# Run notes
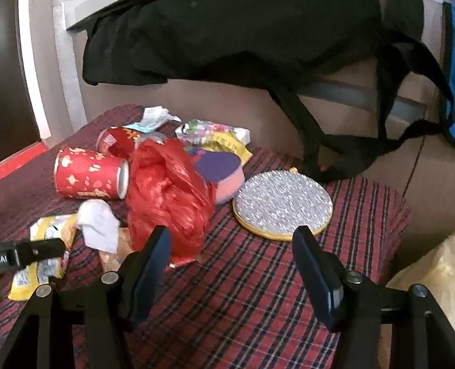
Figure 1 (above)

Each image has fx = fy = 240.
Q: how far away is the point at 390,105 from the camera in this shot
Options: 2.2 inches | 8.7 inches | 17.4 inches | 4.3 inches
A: 8.7 inches
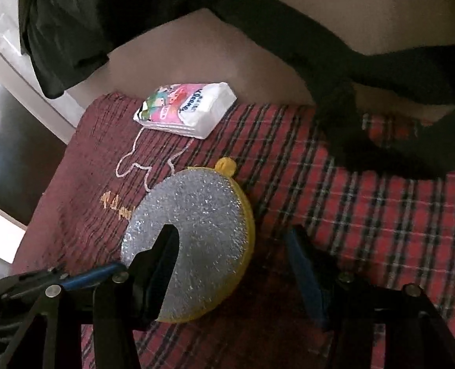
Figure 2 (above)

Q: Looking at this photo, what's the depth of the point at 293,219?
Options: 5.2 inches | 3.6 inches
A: 5.2 inches
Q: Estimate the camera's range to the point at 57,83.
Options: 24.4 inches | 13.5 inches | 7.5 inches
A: 13.5 inches
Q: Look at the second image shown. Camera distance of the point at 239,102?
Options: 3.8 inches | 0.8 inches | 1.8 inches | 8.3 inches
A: 8.3 inches
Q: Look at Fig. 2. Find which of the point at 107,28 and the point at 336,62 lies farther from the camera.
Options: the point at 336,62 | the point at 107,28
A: the point at 107,28
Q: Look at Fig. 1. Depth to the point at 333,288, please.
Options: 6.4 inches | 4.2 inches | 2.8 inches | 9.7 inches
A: 2.8 inches
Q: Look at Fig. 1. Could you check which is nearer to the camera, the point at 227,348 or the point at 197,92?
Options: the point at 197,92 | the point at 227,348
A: the point at 227,348
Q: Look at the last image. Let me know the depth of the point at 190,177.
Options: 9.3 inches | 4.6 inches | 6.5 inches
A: 6.5 inches
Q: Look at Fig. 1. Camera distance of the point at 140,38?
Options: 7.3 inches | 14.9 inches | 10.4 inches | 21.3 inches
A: 14.9 inches
